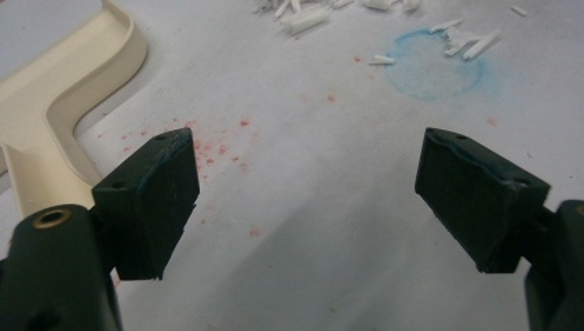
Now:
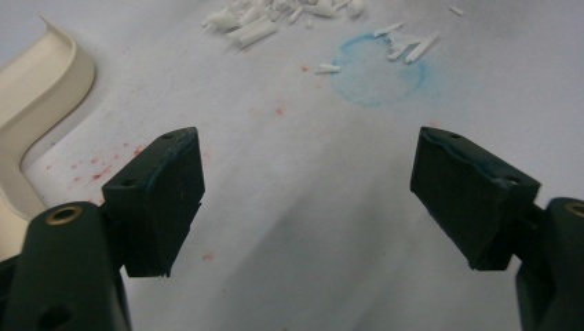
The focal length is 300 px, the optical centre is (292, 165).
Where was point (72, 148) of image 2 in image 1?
[123, 119]
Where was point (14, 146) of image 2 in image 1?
[70, 114]
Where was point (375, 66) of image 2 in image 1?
[431, 61]
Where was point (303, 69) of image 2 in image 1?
[356, 59]
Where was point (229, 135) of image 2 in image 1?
[279, 118]
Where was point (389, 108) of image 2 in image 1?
[444, 102]
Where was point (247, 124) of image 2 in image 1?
[297, 109]
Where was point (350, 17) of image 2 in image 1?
[406, 11]
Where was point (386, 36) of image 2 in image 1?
[443, 32]
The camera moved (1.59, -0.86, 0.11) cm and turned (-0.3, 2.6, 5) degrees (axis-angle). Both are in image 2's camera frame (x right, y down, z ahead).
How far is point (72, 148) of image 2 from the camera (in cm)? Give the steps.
In image 1: (123, 119)
Lens distortion: small
Without the rotation = (123, 119) rotated by (0.3, -2.6, -5) degrees = (101, 132)
Shift in x = 101 - 72 = 29 px
Pixels from centre = 101 - 292 = -191 px
Depth = (focal length · move right - pixels from centre · move ahead) / shift = (300 · 1.59 - (-191) · 0.11) / 29 = (477 - (-21.01)) / 29 = 498.01 / 29 = 17.2 cm
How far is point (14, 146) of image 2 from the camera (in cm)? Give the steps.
In image 1: (70, 114)
Lens distortion: small
Without the rotation = (70, 114) rotated by (0.3, -2.6, -5) degrees = (44, 131)
Shift in x = 44 - 14 = 30 px
Pixels from centre = 44 - 292 = -248 px
Depth = (focal length · move right - pixels from centre · move ahead) / shift = (300 · 1.59 - (-248) · 0.11) / 30 = (477 - (-27.28)) / 30 = 504.28 / 30 = 16.8 cm
